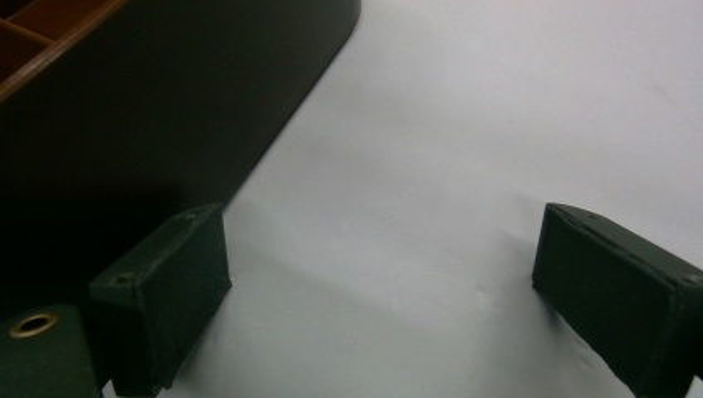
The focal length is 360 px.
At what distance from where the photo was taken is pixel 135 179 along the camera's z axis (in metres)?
0.103

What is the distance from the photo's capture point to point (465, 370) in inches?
4.57

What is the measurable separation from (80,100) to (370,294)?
0.101 m

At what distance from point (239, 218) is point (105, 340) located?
0.082m

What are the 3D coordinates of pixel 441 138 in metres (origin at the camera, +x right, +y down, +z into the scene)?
(0.040, -0.027, 0.159)

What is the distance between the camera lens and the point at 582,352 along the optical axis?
0.384 feet

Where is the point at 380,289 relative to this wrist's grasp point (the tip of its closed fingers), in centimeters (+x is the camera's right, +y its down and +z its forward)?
(0.2, 2.6, 1.7)

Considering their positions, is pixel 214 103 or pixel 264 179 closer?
pixel 214 103

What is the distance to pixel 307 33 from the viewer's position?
15.5cm

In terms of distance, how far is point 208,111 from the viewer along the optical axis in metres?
0.119

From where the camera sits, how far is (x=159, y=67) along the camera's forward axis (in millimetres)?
98

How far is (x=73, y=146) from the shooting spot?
0.277 feet

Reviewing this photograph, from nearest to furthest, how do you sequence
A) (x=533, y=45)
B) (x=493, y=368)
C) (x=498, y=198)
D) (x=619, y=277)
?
(x=619, y=277) → (x=493, y=368) → (x=498, y=198) → (x=533, y=45)

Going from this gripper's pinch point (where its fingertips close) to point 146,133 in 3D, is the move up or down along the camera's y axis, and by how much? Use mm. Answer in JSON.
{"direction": "up", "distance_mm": 25}

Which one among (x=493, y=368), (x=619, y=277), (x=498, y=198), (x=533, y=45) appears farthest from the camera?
(x=533, y=45)

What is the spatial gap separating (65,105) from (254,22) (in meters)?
0.067

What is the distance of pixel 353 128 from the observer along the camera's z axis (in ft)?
0.537

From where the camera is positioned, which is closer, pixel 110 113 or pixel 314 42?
pixel 110 113

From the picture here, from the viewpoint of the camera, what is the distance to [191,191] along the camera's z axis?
12.5 centimetres

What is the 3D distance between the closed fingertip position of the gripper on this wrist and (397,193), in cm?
3.7

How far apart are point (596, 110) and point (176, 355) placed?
186 millimetres

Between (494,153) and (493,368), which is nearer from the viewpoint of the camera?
(493,368)

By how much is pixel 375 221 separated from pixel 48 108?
10.3 centimetres

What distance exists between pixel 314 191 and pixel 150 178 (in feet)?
0.202

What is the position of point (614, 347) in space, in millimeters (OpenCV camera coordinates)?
(55, 31, 74)

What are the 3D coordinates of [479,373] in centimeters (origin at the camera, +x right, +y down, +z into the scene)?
(4.2, 5.7, 11.6)

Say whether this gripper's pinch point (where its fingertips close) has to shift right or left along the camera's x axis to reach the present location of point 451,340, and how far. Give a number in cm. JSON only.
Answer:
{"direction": "right", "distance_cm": 2.5}
